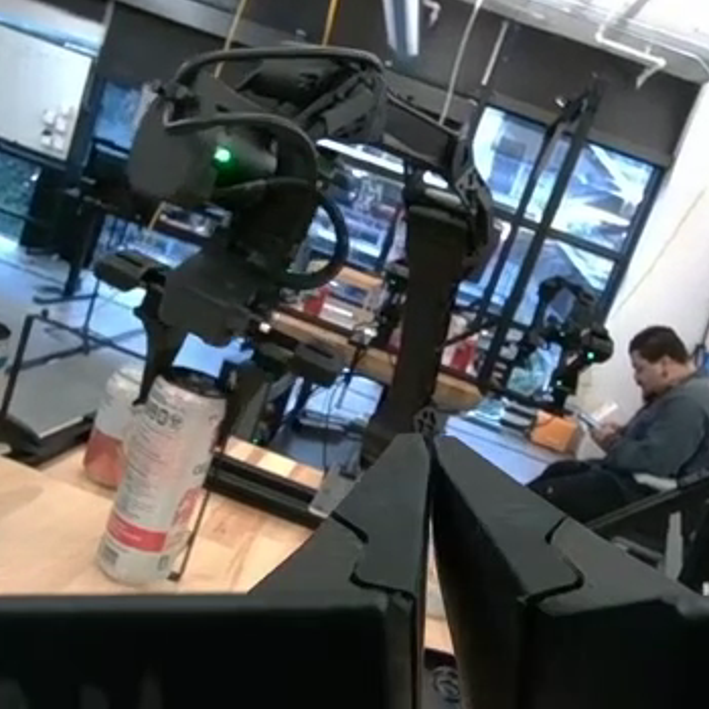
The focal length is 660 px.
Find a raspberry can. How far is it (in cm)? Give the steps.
Pixel: (173, 428)
Opposite edges: (125, 467), (202, 488)
Apparent size = √((202 − 125)² + (488 − 467)²) = 80 px
True size ≈ 5.7 cm
Depth = focal length × true size ÷ apparent size = 660 × 5.7 ÷ 80 = 47.0 cm
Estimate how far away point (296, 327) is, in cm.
218.2
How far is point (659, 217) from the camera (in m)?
4.245
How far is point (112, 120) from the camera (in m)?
4.557
